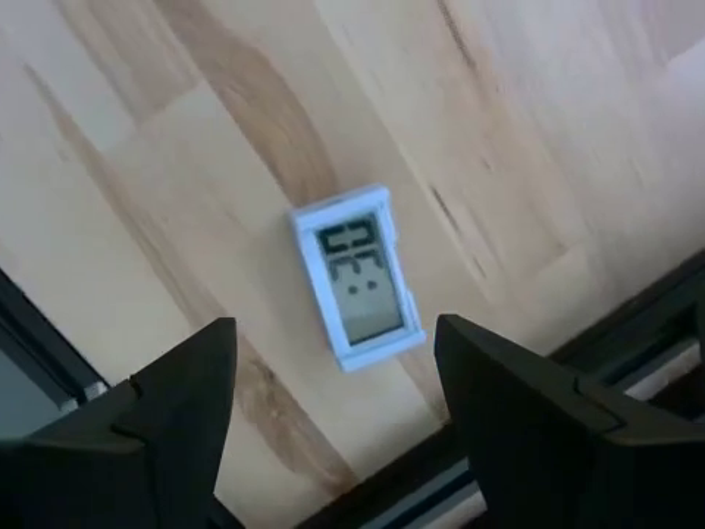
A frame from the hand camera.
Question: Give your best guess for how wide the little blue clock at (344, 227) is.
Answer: 0.033 m.

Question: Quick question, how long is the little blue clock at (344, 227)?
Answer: 0.062 m.

